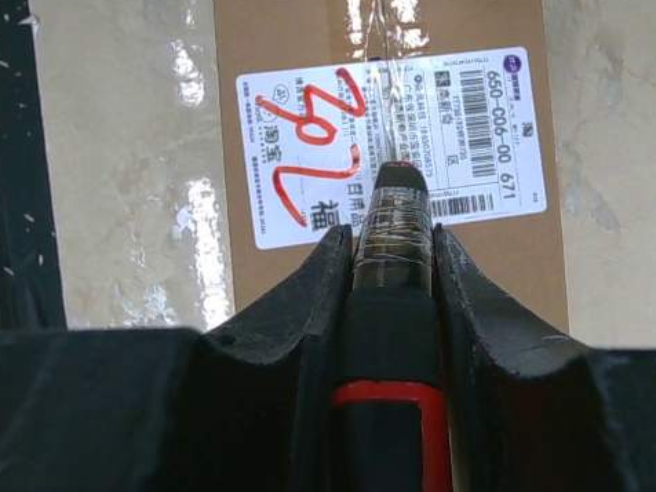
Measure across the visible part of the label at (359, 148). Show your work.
Actual size ≈ 12.9 cm
Edges: (245, 163), (536, 125)
Apparent size = √((536 - 245)² + (163 - 125)²) = 293 px
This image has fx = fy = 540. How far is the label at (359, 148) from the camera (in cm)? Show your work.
Depth = focal length × actual size / apparent size = 540 × 12.9 / 293 = 23.8 cm
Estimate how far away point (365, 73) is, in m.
0.24
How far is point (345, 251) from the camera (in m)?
0.12
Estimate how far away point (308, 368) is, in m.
0.07
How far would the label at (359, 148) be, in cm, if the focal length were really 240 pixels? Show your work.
Depth = focal length × actual size / apparent size = 240 × 12.9 / 293 = 10.6 cm
